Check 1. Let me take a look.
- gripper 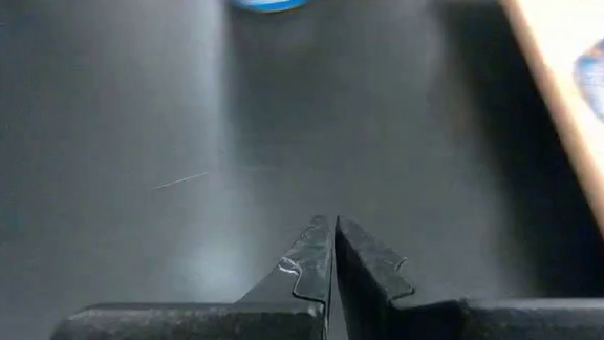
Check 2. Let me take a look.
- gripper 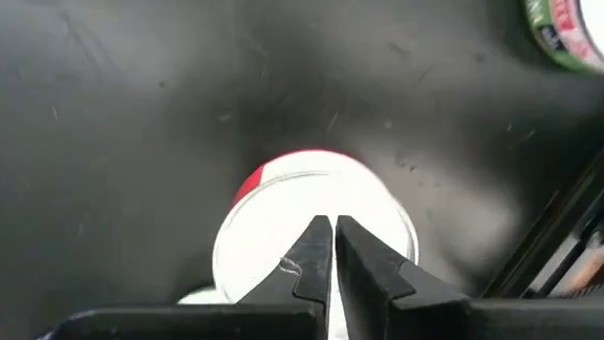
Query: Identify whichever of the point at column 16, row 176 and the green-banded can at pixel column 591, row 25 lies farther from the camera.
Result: The point at column 16, row 176.
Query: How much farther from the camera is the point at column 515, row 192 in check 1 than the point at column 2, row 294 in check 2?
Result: 0.038 meters.
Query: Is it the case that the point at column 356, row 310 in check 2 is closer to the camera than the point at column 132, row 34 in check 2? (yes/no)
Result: Yes.
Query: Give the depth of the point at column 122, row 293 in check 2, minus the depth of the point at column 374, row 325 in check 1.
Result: 0.118 meters.
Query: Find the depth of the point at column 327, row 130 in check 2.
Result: About 0.156 meters.
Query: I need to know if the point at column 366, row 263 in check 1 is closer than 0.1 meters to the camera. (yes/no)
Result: Yes.
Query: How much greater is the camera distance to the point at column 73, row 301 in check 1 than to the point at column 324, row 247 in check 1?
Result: About 0.100 meters.
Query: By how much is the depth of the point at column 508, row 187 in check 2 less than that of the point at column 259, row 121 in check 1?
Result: 0.063 meters.
